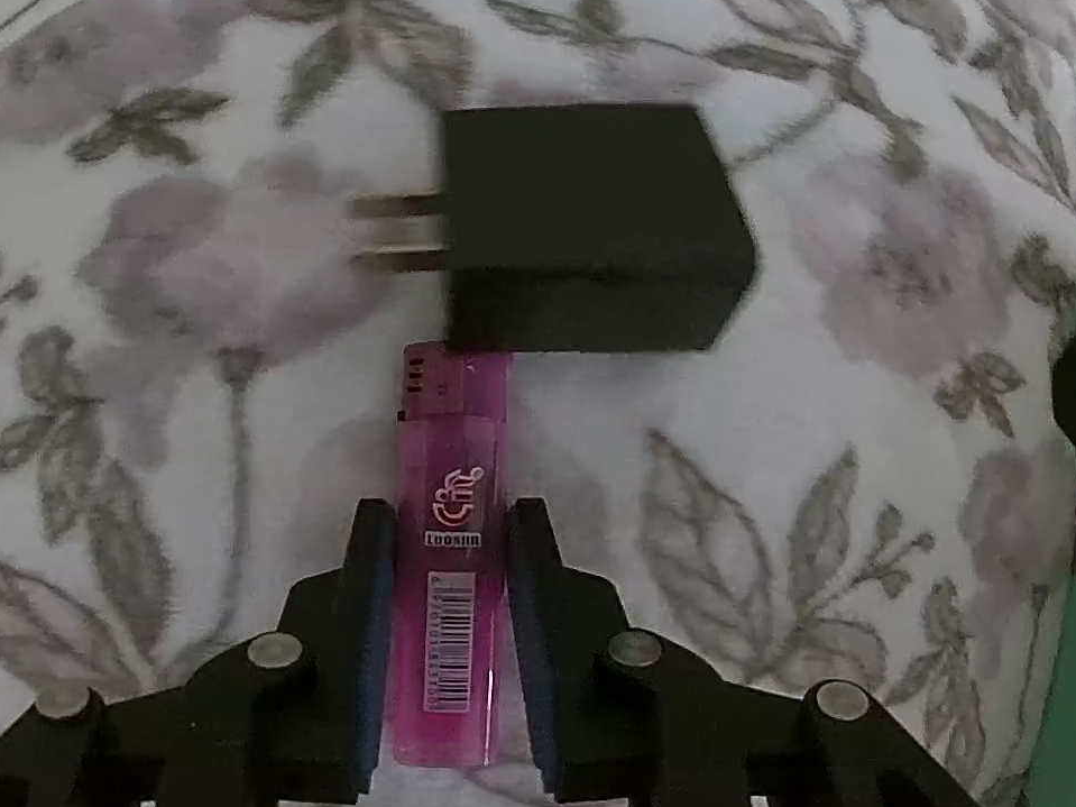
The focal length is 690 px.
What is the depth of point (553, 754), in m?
0.064
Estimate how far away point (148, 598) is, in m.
0.117
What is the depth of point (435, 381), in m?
0.118
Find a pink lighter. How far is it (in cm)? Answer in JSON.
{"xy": [454, 395], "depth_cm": 11.7}
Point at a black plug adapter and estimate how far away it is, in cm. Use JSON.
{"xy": [598, 228], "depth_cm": 10.1}
